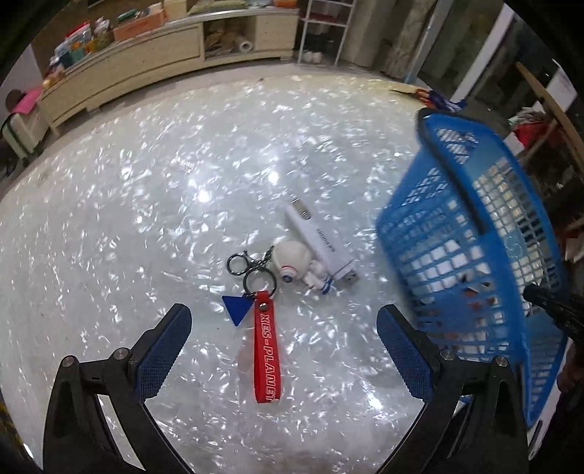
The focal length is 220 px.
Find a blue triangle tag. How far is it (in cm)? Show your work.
Position in the image: (237, 306)
Endpoints: (238, 296), (238, 325)
Span in the image = 325 - 296 = 29 px
Physical span ≈ 2.6 cm
Depth = focal length * physical span / span in the image = 220 * 2.6 / 29 = 19.7 cm
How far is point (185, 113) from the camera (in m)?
0.282
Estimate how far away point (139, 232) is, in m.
0.205
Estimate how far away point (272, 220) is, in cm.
22.9
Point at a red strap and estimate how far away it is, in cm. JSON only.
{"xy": [266, 350], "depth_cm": 15.9}
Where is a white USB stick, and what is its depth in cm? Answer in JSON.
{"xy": [321, 241], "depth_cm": 21.0}
